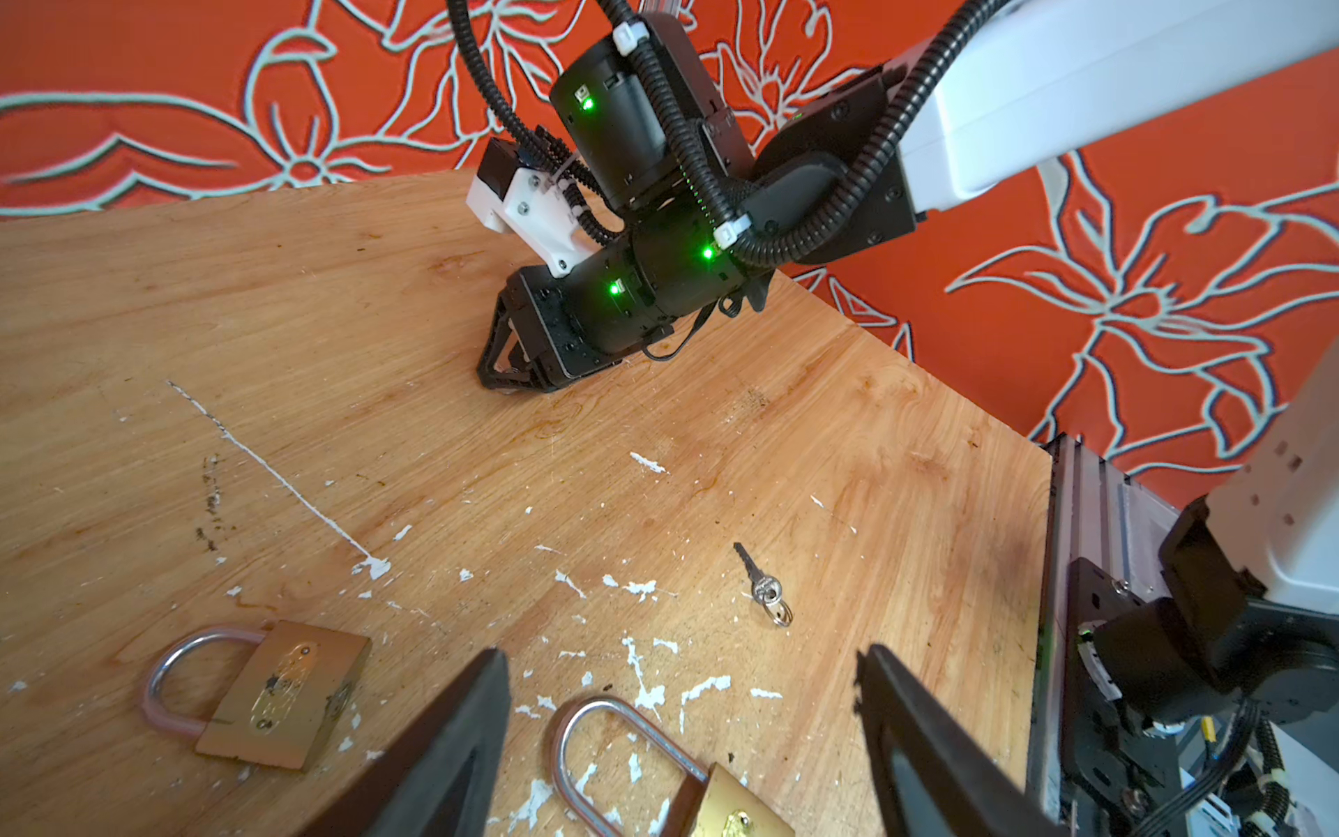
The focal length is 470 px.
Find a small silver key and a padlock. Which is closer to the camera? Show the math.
Small silver key: at (764, 582), depth ≈ 31.2 cm
Padlock: at (286, 699), depth ≈ 19.3 cm
Depths: 19.3 < 31.2
Answer: padlock
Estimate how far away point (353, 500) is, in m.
0.27
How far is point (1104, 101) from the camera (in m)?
0.16
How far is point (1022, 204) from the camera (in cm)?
51.9
